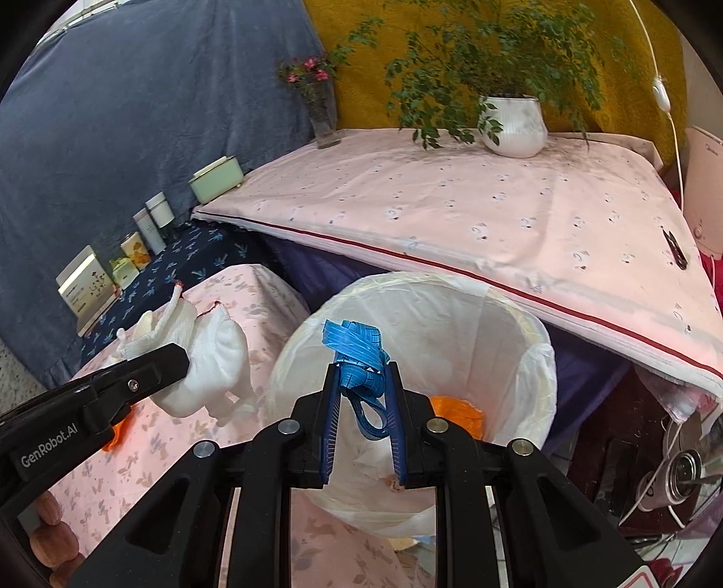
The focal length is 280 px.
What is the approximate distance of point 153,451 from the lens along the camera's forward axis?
22.6 centimetres

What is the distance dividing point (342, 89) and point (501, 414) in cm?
120.6

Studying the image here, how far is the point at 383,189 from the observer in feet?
1.558

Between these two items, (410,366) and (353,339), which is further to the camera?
(410,366)

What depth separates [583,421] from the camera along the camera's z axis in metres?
0.404

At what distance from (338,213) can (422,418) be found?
370mm

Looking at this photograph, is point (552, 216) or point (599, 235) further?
point (552, 216)

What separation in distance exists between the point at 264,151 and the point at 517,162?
1.008 m

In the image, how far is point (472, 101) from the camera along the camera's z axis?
453mm

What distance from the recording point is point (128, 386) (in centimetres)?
8.4

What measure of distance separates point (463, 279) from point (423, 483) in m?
0.239

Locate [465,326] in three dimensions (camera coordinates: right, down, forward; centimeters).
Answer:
(11.7, 2.6, 30.6)

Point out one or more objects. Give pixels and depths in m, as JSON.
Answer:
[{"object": "potted plant", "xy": [515, 122], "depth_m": 0.413}, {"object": "trash bin", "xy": [538, 362], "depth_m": 0.187}]

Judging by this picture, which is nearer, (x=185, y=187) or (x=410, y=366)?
(x=410, y=366)

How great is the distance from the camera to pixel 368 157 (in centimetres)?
66.9

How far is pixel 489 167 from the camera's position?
45.6 cm

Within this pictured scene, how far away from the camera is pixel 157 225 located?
2.744 feet

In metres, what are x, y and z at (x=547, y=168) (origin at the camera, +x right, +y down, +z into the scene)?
(0.359, -0.264, 0.411)
